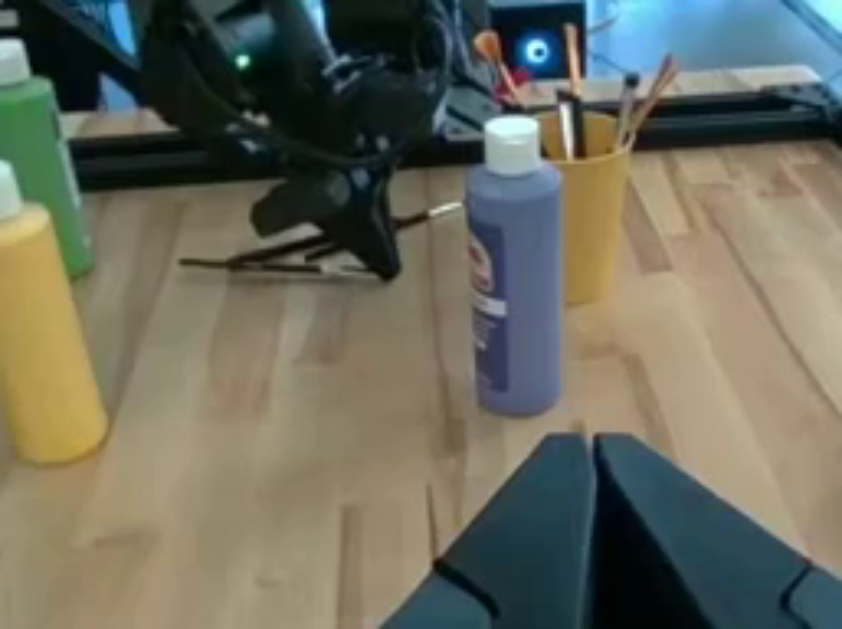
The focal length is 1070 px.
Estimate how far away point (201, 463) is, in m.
0.57
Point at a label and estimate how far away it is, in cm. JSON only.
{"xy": [489, 280], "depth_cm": 55.6}
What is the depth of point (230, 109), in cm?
59.5
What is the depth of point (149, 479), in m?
0.56
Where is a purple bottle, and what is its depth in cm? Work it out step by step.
Pixel: (509, 188)
Edges: (473, 266), (561, 266)
Size in the image = 561 - 473 = 88 px
Actual size ≈ 4.6 cm
Distance from the camera = focal length × actual size / size in the image = 1070 × 4.6 / 88 = 55.9 cm
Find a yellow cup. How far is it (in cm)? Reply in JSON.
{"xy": [597, 171], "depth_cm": 63.9}
